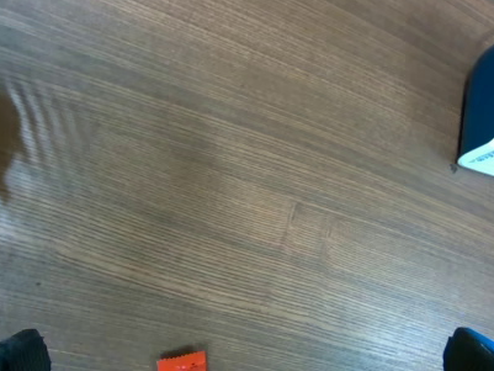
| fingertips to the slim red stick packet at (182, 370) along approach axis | 134 mm. |
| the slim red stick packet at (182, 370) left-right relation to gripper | Left. |
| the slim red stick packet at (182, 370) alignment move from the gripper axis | Left 47 mm, then down 156 mm. |
